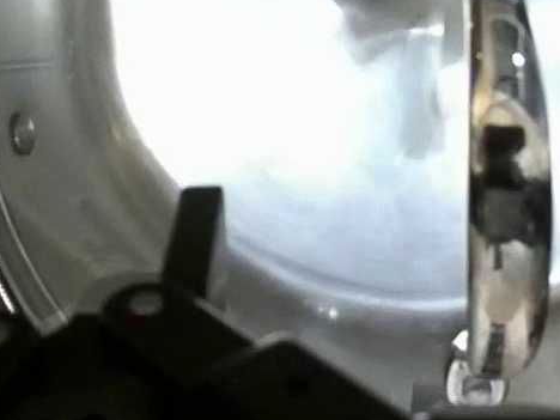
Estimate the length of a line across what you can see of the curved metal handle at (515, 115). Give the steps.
True size ≈ 1.2 cm
Edge pixels: (470, 117), (546, 114)
Size in pixels = √((546 - 470)² + (117 - 114)²) = 76 px
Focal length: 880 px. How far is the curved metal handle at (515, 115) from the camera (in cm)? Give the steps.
Distance from the camera = focal length · true size / size in pixels = 880 · 1.2 / 76 = 13.9 cm
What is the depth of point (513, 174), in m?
0.145
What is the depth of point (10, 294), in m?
0.224
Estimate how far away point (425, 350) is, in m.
0.331
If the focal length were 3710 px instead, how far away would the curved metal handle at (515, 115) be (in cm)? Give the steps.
Distance from the camera = focal length · true size / size in pixels = 3710 · 1.2 / 76 = 58.6 cm
